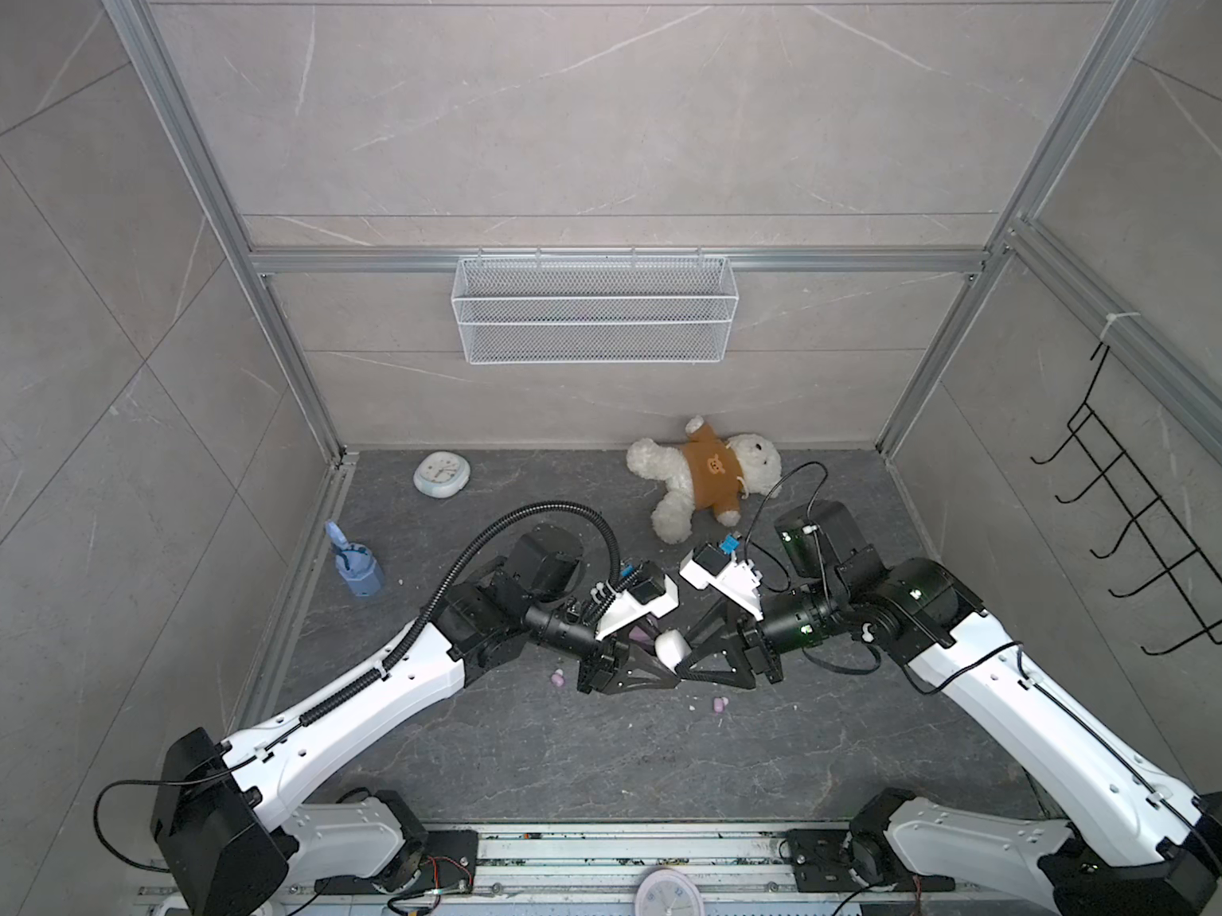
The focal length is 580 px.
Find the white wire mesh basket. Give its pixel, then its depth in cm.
(503, 309), 91.5 cm
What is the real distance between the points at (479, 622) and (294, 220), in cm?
75.3
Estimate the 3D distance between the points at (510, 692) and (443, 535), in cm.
34.0
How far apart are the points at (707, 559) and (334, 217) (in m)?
0.784
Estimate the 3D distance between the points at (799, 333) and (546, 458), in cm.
54.6
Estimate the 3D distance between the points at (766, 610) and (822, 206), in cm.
66.9
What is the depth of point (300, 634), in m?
0.966
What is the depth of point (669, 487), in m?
1.103
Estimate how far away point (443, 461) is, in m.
1.172
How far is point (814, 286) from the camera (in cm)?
99.5
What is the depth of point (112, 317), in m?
0.690
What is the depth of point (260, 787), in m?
0.405
